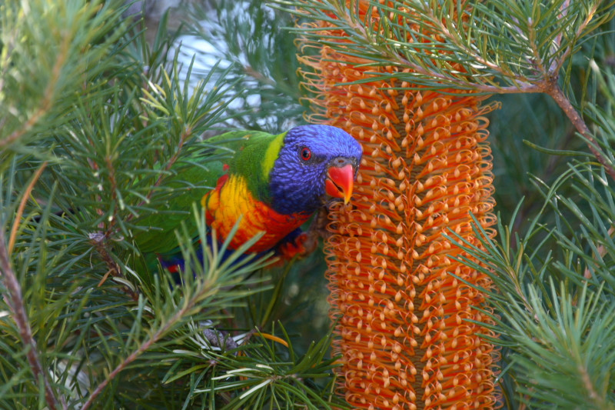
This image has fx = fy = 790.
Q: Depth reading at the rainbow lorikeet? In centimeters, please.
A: 40.5
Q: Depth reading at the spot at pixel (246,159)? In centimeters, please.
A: 41.4
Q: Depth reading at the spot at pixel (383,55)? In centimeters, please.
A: 28.6
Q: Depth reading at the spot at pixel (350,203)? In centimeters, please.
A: 33.7
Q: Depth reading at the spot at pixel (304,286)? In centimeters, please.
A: 42.6
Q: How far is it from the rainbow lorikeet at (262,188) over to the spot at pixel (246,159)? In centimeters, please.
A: 2.0
